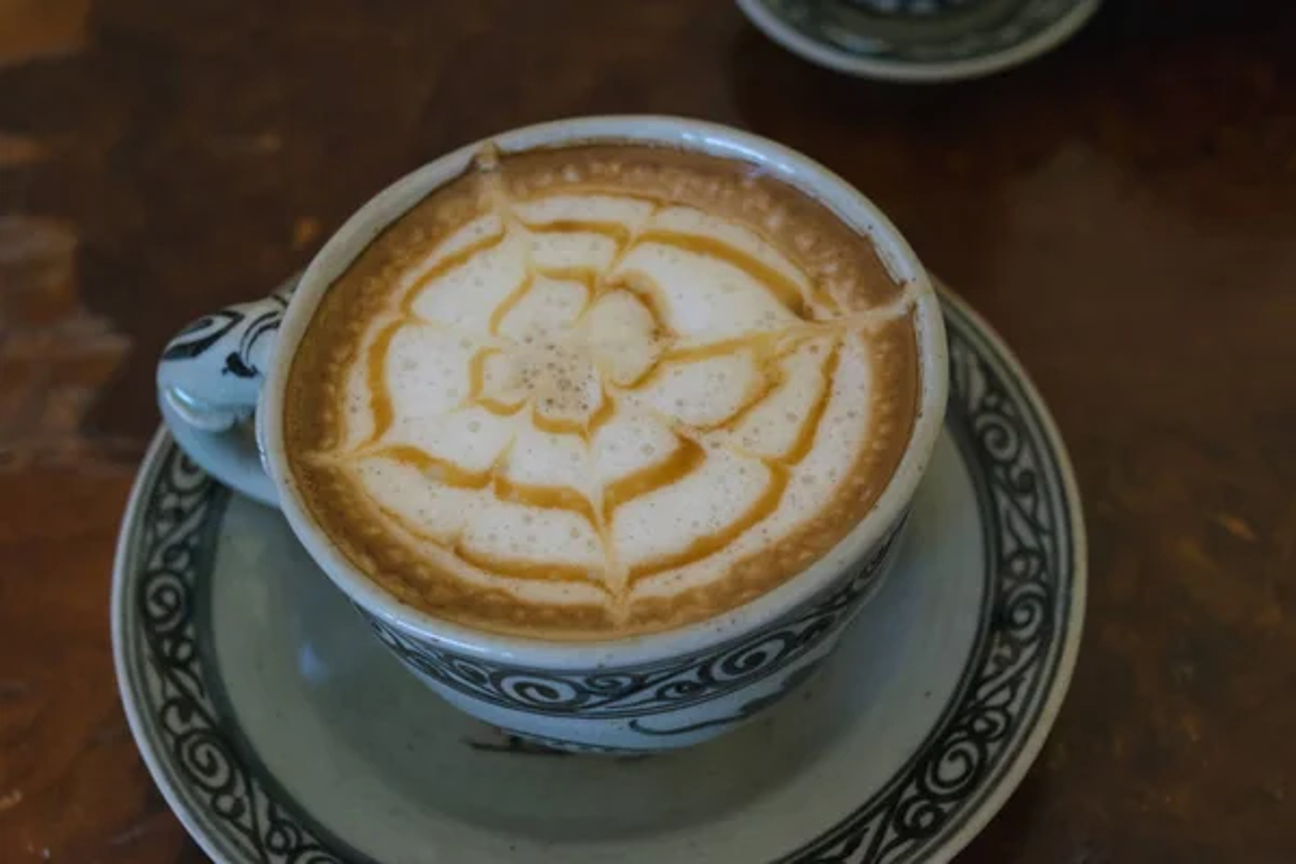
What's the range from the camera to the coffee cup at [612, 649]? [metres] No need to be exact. 0.28 metres.
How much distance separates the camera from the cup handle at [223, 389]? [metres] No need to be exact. 0.32 metres.
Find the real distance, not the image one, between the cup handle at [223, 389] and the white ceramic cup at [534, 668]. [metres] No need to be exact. 0.07 metres.
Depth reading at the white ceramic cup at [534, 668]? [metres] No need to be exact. 0.28 metres.
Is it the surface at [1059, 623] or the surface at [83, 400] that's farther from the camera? The surface at [83, 400].
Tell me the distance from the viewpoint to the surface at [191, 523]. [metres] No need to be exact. 0.34 metres.
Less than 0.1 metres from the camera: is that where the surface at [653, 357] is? No.
